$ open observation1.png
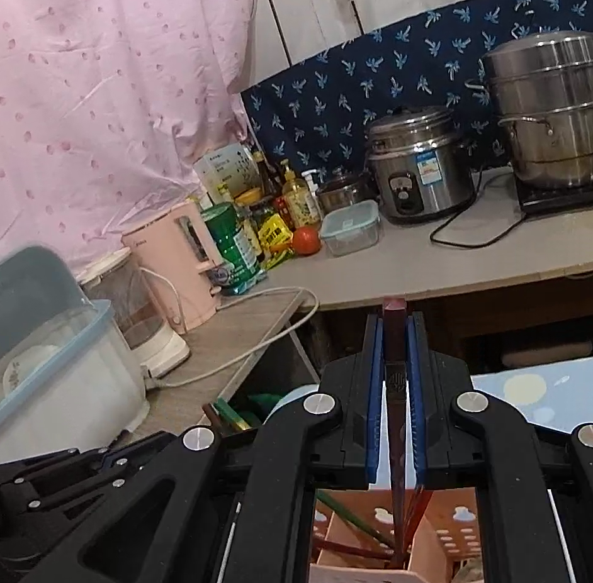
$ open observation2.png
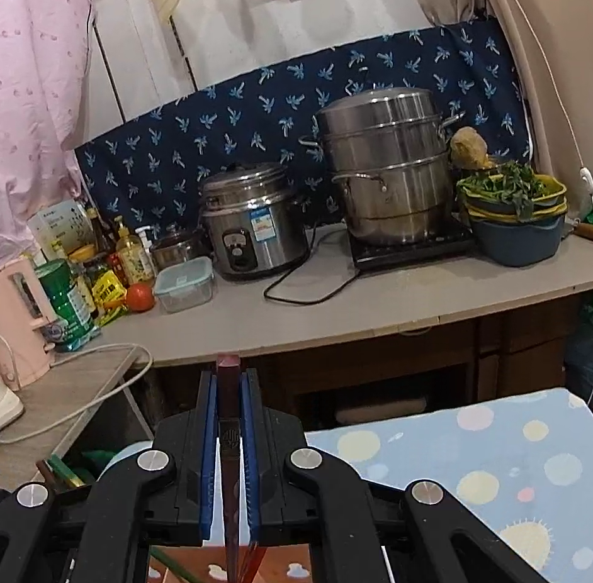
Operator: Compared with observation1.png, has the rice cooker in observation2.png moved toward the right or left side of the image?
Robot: Left.
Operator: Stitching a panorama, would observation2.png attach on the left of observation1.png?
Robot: No.
